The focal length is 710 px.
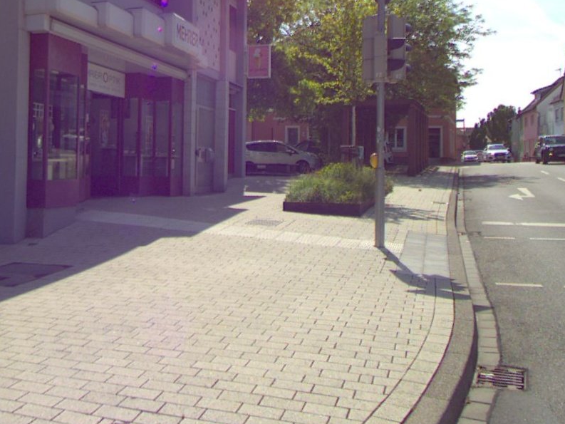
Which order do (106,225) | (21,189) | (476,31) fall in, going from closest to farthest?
(21,189)
(106,225)
(476,31)

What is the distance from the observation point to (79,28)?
407 inches

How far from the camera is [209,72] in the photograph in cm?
1581

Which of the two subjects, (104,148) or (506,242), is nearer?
(506,242)

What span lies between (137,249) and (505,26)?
3033cm

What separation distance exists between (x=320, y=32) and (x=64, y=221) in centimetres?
2210

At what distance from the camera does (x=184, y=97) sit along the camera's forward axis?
1504 centimetres

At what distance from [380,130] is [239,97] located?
1423 cm

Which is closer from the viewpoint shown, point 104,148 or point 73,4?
point 73,4

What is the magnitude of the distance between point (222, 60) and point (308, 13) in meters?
13.1

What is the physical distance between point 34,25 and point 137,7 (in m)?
2.37

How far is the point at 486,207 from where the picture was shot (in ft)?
56.9

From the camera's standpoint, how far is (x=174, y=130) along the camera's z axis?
630 inches

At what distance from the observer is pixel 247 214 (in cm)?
1272

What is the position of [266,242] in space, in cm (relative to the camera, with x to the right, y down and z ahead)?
(-25, 41, 1019)

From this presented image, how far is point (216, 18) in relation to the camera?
16729 millimetres

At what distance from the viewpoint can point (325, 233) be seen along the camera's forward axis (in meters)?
11.3

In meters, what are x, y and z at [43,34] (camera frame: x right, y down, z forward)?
(-3.49, -2.49, 9.81)

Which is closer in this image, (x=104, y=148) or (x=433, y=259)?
(x=433, y=259)

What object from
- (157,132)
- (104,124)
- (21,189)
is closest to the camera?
(21,189)

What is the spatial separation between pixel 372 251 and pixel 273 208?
4413 millimetres

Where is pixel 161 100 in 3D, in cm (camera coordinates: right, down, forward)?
(-276, -246, 1598)

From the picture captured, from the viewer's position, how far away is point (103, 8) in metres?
10.6
